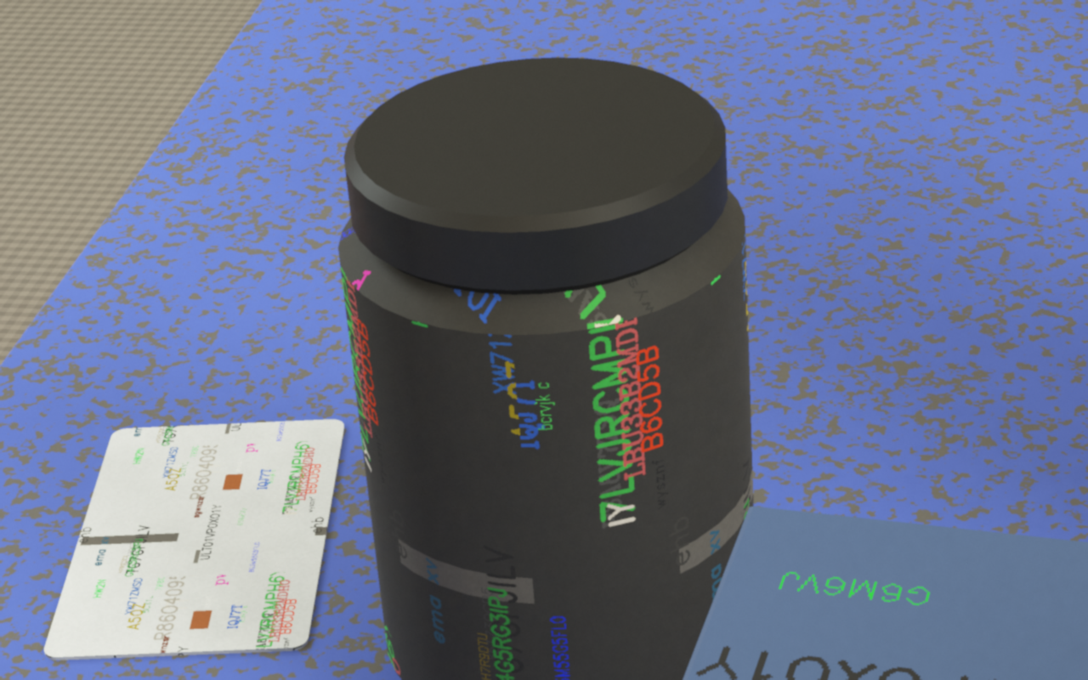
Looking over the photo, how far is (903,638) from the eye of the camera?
12.19 inches

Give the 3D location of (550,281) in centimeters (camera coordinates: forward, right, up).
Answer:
(42.4, 0.1, 1.0)

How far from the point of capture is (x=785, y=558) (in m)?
0.33

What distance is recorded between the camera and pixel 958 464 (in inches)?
21.66

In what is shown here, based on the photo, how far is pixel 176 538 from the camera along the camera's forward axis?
0.54 metres

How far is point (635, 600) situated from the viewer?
0.46m

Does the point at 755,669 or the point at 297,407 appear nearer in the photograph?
the point at 755,669

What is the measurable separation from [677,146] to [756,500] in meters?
0.13

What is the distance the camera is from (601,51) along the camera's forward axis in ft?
2.47

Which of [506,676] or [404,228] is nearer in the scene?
[404,228]

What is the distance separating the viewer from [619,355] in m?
0.43

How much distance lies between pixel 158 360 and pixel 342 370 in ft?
0.15

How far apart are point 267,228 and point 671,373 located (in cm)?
25.2

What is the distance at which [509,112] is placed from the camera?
0.45m

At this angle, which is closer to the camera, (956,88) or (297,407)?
(297,407)

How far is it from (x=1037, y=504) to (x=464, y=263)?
0.553 feet

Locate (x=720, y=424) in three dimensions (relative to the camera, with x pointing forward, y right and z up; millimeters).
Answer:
(453, 32, -15)
